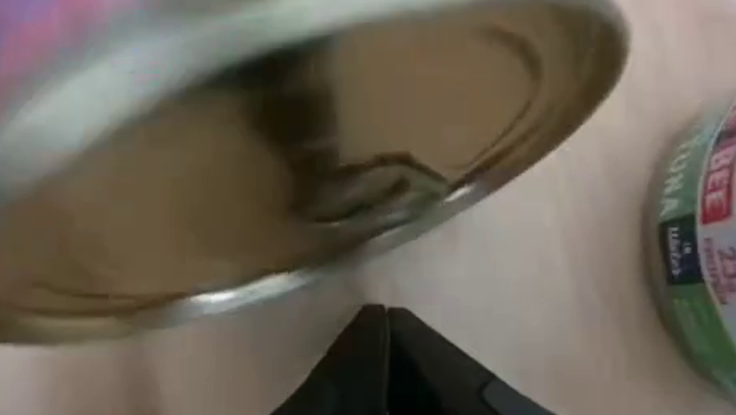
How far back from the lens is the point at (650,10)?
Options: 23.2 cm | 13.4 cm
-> 13.4 cm
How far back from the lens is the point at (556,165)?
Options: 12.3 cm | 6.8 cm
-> 12.3 cm
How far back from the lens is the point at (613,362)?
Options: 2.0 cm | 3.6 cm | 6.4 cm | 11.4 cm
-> 11.4 cm
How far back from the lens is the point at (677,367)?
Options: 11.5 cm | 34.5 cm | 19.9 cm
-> 11.5 cm
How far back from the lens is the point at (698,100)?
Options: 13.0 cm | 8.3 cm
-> 13.0 cm
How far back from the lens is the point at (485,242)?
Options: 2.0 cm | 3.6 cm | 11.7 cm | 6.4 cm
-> 11.7 cm
